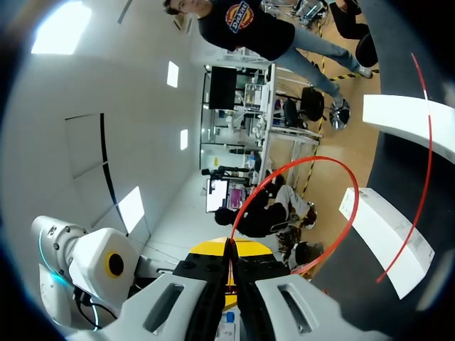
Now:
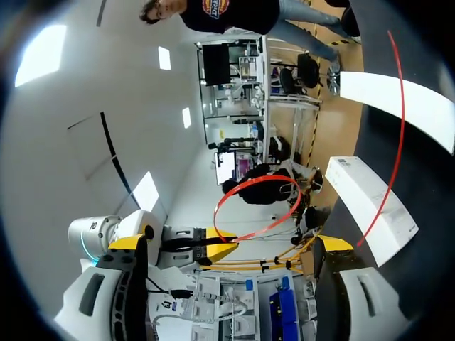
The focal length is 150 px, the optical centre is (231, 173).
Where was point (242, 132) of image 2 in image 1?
[236, 162]
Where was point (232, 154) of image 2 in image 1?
[225, 182]
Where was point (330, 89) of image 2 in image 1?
[332, 124]
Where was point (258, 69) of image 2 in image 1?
[263, 98]
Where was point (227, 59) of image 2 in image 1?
[233, 85]
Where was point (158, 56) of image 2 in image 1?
[167, 70]
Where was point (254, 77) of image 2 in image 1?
[258, 106]
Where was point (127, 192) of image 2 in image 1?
[113, 202]
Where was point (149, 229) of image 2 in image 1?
[117, 259]
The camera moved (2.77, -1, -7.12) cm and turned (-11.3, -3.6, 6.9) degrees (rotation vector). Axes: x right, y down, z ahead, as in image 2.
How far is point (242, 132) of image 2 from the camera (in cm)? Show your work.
Same point in image 1: (236, 162)
Lens distortion: small
With the camera's turn undone = (236, 162) rotated by (11.3, 3.6, -6.9) degrees = (243, 130)
Parallax in y = 130 - 132 = -2 px, too small to triangulate
Estimated depth ~ 556.2 cm
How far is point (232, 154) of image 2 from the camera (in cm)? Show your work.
Same point in image 1: (225, 182)
Lens distortion: small
With the camera's turn undone = (225, 182) rotated by (11.3, 3.6, -6.9) degrees = (234, 152)
Parallax in x = 234 - 232 = 2 px, too small to triangulate
Estimated depth ~ 242.7 cm
